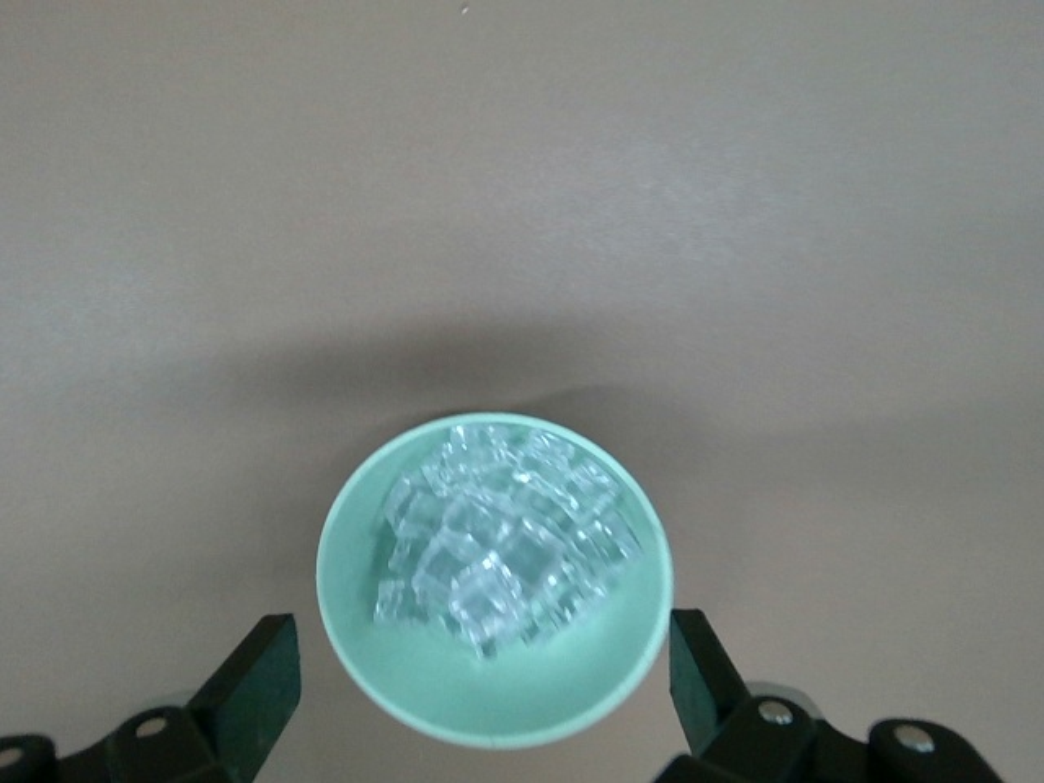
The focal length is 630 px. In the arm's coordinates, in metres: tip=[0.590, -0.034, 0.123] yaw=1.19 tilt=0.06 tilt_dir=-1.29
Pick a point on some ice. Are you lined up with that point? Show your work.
Ice: pixel (498, 548)
Where the gripper would land: (507, 505)
Gap right in the picture ≈ -0.005 m
Gap up in the picture ≈ -0.019 m
Picture right, in the arm's axes = (cos(yaw), sin(yaw)) = (cos(1.19), sin(1.19)) = (0.372, 0.928)
Picture up, in the arm's axes = (-sin(yaw), cos(yaw)) = (-0.928, 0.372)
Move = gap right × picture right + gap up × picture up = -0.005 × (0.372, 0.928) + (-0.019) × (-0.928, 0.372) = (0.016, -0.012) m
New position = tip + move = (0.590, -0.034) + (0.016, -0.012) = (0.606, -0.046) m
Distance to move = √(0.016² + (-0.012)²) = 0.02000 m
Lined up (within 0.02 m)? 0.02000 ≥ 0.02, so no
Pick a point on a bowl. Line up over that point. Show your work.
Bowl: pixel (491, 716)
Where the gripper would land: (507, 505)
Gap right in the picture ≈ -0.008 m
Gap up in the picture ≈ -0.085 m
Picture right, in the arm's axes = (cos(yaw), sin(yaw)) = (cos(1.19), sin(1.19)) = (0.372, 0.928)
Picture up, in the arm's axes = (-sin(yaw), cos(yaw)) = (-0.928, 0.372)
Move = gap right × picture right + gap up × picture up = -0.008 × (0.372, 0.928) + (-0.085) × (-0.928, 0.372) = (0.076, -0.039) m
New position = tip + move = (0.590, -0.034) + (0.076, -0.039) = (0.666, -0.073) m
Distance to move = √(0.076² + (-0.039)²) = 0.085 m
Already lined up (within 0.02 m)? 0.085 ≥ 0.02, so no
